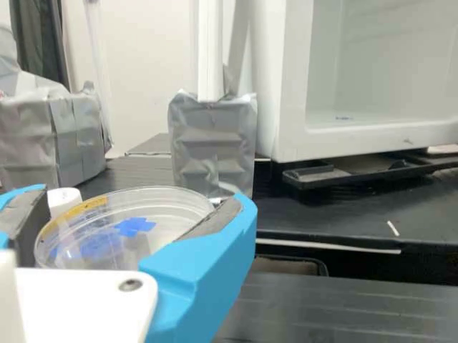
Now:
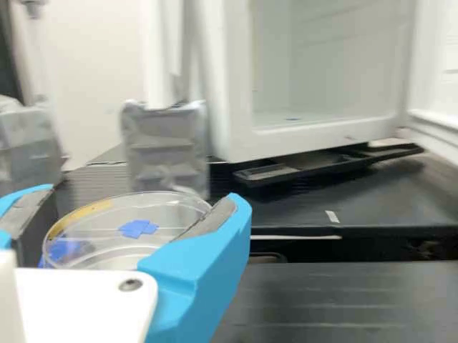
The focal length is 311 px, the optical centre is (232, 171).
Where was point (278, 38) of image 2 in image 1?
[327, 33]
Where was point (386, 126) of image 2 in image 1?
[447, 131]
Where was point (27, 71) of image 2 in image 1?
[71, 60]
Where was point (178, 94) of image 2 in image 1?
[226, 86]
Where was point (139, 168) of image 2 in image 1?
[184, 161]
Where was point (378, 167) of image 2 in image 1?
[439, 176]
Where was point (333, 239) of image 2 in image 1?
[394, 254]
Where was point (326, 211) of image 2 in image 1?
[388, 222]
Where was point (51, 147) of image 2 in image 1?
[96, 135]
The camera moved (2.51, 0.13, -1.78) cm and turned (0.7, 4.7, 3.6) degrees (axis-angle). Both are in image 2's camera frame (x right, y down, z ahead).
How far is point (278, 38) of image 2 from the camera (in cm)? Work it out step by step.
In image 1: (327, 33)
Lens distortion: small
With the camera's turn undone = (327, 33) rotated by (-0.7, -4.7, -3.6) degrees = (291, 35)
Parallax in x = 291 - 278 = 13 px
Pixels from centre = 291 - 232 = 59 px
Depth = (focal length * move right - pixels from centre * move ahead) / parallax = (311 * 2.51 - 59 * (-1.78)) / 13 = (780.61 - (-105.02)) / 13 = 885.63 / 13 = 68.1 cm
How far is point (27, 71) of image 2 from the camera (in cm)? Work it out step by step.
In image 1: (71, 60)
Lens distortion: small
With the camera's turn undone = (71, 60) rotated by (-0.7, -4.7, -3.6) degrees = (31, 71)
Parallax in x = 31 - 27 = 4 px, too small to triangulate
Estimated depth: about 133.5 cm
